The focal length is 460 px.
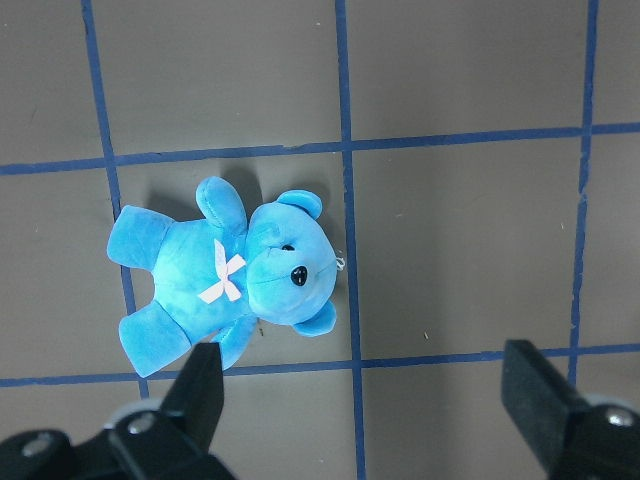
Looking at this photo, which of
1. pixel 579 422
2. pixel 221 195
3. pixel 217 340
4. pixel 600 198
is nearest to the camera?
pixel 579 422

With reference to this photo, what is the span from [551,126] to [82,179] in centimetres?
47.2

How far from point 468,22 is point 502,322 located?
0.303 metres

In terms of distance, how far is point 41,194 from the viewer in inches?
18.41

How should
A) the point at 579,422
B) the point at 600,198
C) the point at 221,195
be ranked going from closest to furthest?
the point at 579,422
the point at 221,195
the point at 600,198

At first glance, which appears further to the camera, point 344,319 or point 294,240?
point 344,319

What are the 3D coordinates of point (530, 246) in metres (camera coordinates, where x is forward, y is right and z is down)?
(0.476, 0.212, 0.008)

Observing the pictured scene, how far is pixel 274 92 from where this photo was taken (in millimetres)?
453

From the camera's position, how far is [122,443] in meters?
0.095

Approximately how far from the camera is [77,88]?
1.486 feet

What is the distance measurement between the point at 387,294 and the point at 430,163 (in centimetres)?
14.1

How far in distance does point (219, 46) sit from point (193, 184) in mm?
136

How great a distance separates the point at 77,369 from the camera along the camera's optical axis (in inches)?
19.45

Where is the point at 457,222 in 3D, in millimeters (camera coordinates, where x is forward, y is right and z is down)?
(472, 136, -17)

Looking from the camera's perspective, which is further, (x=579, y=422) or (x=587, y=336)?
(x=587, y=336)

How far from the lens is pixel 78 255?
1.563ft

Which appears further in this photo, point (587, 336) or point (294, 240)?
point (587, 336)

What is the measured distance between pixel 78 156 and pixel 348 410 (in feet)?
1.259

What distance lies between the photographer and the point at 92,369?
49.4 centimetres

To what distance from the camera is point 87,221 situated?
18.55 inches

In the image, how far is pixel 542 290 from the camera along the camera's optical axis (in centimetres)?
48.2

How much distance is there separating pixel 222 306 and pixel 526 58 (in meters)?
0.376

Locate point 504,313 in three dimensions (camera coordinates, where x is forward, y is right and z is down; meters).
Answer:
(0.485, 0.189, 0.078)
